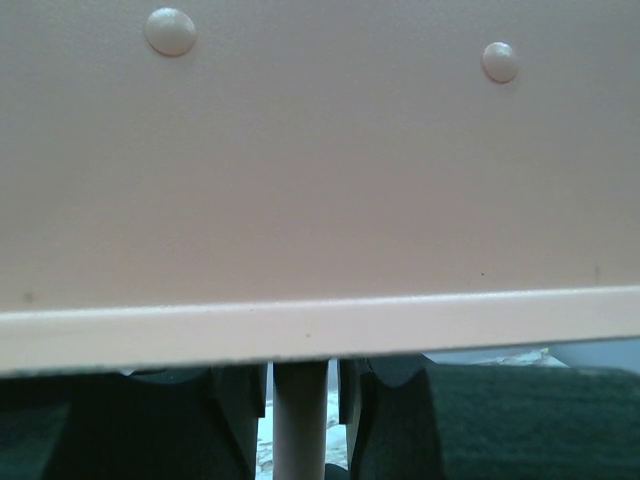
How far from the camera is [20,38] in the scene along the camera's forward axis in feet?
0.21

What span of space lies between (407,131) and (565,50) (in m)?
0.04

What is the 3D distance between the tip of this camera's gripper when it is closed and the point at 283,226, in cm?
7.9

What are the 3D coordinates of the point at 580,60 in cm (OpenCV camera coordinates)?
(5.8, -4.1, 8.7)

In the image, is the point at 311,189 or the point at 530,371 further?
the point at 311,189

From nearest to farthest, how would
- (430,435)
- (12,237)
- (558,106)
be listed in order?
1. (430,435)
2. (12,237)
3. (558,106)

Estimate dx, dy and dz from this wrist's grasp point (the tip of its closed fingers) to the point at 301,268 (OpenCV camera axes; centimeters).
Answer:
(0.3, -1.4, -7.6)

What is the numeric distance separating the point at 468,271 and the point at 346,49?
0.05 m

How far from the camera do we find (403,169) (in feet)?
0.26

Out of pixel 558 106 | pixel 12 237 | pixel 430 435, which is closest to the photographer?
pixel 430 435

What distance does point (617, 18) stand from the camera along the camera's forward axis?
89 millimetres

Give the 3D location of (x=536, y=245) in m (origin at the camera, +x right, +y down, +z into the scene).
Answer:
(0.045, 0.000, 0.083)

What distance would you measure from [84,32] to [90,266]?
41 millimetres

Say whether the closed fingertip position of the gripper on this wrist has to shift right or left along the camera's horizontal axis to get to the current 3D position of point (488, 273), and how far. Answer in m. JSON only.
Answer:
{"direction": "right", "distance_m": 0.041}

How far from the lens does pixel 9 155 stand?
0.214 feet

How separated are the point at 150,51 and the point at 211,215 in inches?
1.24

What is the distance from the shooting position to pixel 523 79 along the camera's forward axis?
0.08 metres

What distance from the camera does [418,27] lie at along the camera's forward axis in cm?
8.0

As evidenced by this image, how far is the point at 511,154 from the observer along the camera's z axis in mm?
83

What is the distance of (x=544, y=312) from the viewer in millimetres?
77

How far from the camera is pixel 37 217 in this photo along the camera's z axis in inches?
2.59

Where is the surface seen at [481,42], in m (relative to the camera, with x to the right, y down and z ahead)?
(0.034, -0.043, 0.083)

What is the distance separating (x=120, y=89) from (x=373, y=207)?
5.1 cm

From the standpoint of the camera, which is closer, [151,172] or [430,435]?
[430,435]
